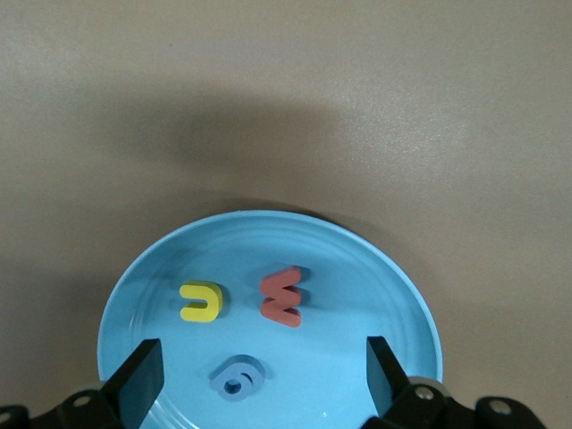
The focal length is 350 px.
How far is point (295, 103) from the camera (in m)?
0.186
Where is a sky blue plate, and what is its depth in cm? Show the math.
Position in the image: (358, 295)
Endpoints: (102, 319), (433, 319)
Span in pixels = 433 - 102 = 331 px
Real span ~ 18.2 cm
Depth = focal length * real span / span in pixels = 350 * 18.2 / 331 = 19.2 cm
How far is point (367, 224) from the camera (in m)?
0.198
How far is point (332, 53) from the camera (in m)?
0.179
